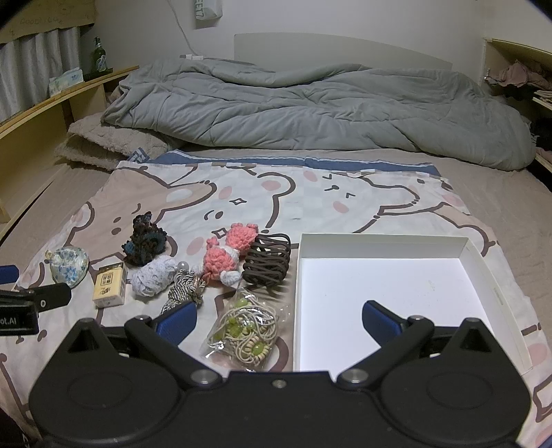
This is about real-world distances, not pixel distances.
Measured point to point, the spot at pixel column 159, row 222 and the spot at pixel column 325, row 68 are 96.7 cm apart.
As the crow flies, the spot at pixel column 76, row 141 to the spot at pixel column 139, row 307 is 80.0 cm.
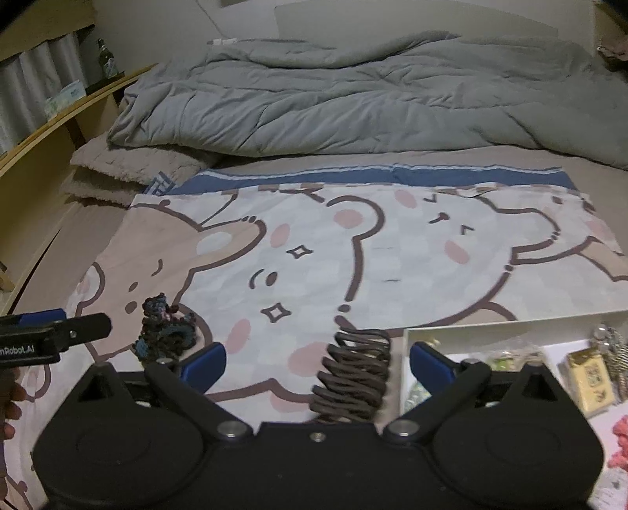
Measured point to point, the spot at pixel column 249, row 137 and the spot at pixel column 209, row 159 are 14.0 cm apart.
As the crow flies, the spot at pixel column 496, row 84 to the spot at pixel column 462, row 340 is 69.6 cm.
